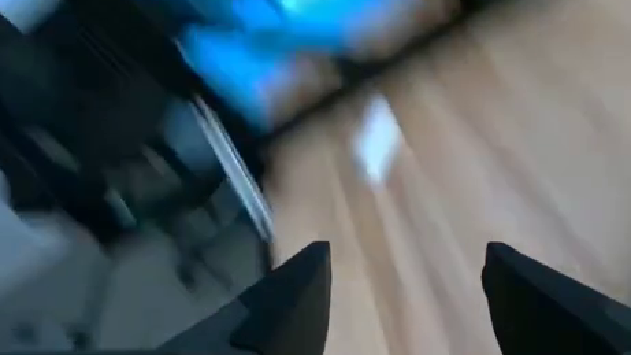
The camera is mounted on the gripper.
true distance pixel 263,110 to pixel 519,314 (mm) ... 568
pixel 461,267 to pixel 461,115 straight line (mm) ... 173
range to pixel 427,25 (mm) ... 549
measured depth of pixel 519,314 (mm) ... 81
farther one between pixel 461,267 and pixel 263,110 ... pixel 263,110
